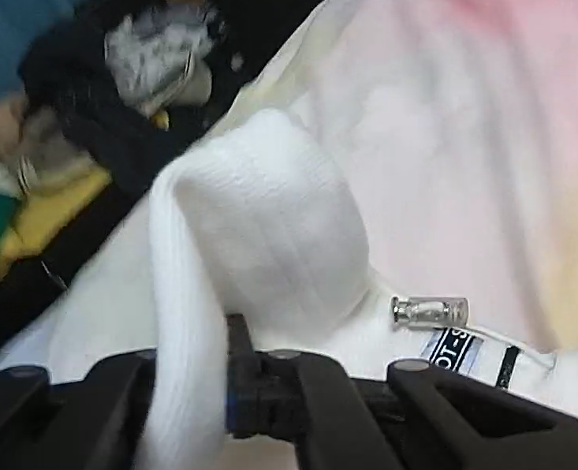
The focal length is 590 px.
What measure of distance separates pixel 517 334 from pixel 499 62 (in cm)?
19.9

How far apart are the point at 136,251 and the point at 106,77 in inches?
29.04

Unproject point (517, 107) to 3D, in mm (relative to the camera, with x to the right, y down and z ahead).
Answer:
(138, -73, 324)

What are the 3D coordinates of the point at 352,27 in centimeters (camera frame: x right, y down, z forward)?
(5.4, -16.6, 45.2)

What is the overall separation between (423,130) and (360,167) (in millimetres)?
46

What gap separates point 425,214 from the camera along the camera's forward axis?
297 millimetres

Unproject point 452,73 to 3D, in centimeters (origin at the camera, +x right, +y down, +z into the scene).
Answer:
(11.0, -10.4, 36.7)

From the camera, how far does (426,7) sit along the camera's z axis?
43.7 cm

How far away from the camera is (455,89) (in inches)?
14.01

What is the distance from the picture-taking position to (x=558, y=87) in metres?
0.32

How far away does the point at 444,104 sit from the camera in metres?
0.35

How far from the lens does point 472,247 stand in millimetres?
274

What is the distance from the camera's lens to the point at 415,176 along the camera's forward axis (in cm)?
31.7

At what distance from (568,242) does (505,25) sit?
19.9 cm

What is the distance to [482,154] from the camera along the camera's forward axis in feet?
1.02

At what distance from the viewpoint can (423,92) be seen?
36.3 cm

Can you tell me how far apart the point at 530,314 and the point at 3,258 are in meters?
0.87

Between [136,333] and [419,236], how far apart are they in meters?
0.15
